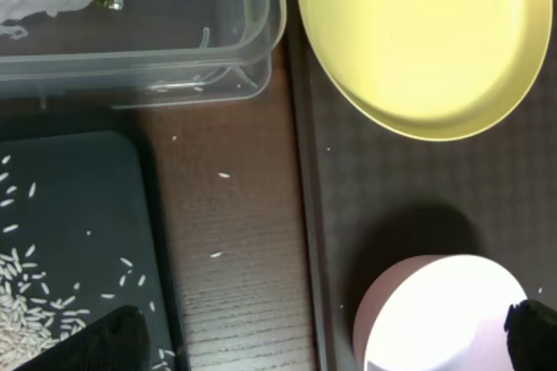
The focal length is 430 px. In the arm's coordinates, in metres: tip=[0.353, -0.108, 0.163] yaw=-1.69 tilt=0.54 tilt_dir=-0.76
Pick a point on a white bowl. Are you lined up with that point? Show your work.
White bowl: at (430, 347)
Going straight down, the gripper lands at: (224, 222)
Error right in the image ~ 0.141 m
Error up in the image ~ -0.093 m
Image right, in the arm's axes = (cos(yaw), sin(yaw)) = (cos(-1.69), sin(-1.69)) = (-0.119, -0.993)
Image up, in the arm's axes = (-sin(yaw), cos(yaw)) = (0.993, -0.119)
Move = error right * image right + error up * image up = 0.141 * (-0.119, -0.993) + (-0.093) * (0.993, -0.119) = (-0.109, -0.129) m
New position = tip + move = (0.353, -0.108) + (-0.109, -0.129) = (0.244, -0.237) m
Length of the move = sqrt((-0.109)**2 + (-0.129)**2) = 0.169 m
Lined up (within 0.02 m)? 0.169 >= 0.02, so no
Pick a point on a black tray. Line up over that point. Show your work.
Black tray: at (515, 194)
Going straight down, the gripper lands at: (224, 222)
Error right in the image ~ 0.215 m
Error up in the image ~ 0.014 m
Image right, in the arm's axes = (cos(yaw), sin(yaw)) = (cos(-1.69), sin(-1.69)) = (-0.119, -0.993)
Image up, in the arm's axes = (-sin(yaw), cos(yaw)) = (0.993, -0.119)
Move = error right * image right + error up * image up = 0.215 * (-0.119, -0.993) + 0.014 * (0.993, -0.119) = (-0.012, -0.215) m
New position = tip + move = (0.353, -0.108) + (-0.012, -0.215) = (0.341, -0.323) m
Length of the move = sqrt((-0.012)**2 + (-0.215)**2) = 0.215 m
Already lined up (within 0.02 m)? 0.215 >= 0.02, so no
